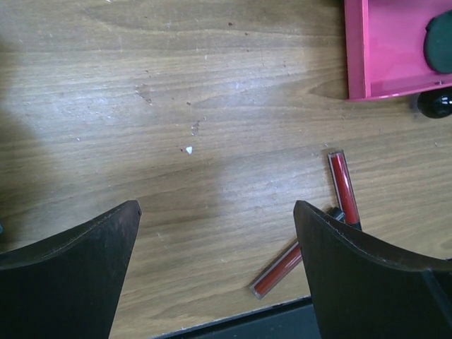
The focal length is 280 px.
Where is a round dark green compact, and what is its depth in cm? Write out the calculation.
Pixel: (438, 39)
Edges: (438, 16), (438, 72)
Apparent size = 72 - 16 = 56 px
True size ≈ 4.6 cm
Depth = focal length * true size / apparent size = 280 * 4.6 / 56 = 23.0 cm
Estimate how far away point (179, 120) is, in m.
0.208
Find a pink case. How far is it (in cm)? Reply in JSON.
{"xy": [386, 32], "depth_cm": 23.1}
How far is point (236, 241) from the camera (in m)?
0.230
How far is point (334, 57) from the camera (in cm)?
23.4
